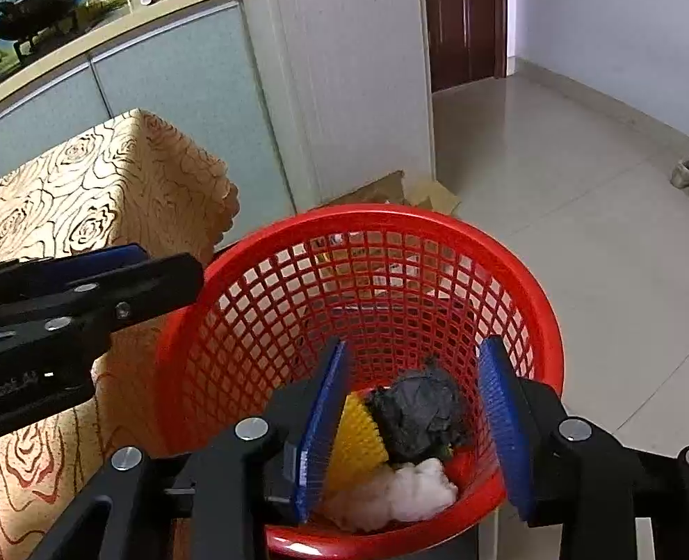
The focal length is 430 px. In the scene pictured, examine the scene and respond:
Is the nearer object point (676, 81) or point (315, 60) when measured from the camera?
point (315, 60)

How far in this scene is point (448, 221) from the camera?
245 millimetres

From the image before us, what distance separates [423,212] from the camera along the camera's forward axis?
10.05 inches

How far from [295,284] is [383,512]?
0.17m

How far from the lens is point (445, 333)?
0.29 meters

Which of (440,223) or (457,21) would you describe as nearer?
(440,223)

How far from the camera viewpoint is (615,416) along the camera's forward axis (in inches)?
28.70

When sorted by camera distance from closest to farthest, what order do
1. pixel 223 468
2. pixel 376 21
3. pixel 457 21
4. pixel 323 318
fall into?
pixel 223 468, pixel 323 318, pixel 376 21, pixel 457 21

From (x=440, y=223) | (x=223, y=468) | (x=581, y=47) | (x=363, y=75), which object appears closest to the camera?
(x=223, y=468)

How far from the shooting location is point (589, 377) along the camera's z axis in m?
0.81

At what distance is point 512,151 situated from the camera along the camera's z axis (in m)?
1.44

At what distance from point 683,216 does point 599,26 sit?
3.015 feet

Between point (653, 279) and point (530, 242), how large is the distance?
0.37 metres

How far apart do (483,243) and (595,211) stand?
1.16m

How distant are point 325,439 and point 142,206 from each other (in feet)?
1.19

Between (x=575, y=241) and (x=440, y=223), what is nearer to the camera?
(x=440, y=223)

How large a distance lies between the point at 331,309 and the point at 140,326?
0.14 meters

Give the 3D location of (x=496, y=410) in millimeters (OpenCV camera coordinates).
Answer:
(36, 33, 97)

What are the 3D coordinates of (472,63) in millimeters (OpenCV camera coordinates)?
(608, -1072, 1861)

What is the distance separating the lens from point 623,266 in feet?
3.22

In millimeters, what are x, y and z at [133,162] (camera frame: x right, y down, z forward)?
(-225, -115, 397)

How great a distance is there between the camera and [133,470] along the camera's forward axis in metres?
0.07

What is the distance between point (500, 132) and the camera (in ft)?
5.05
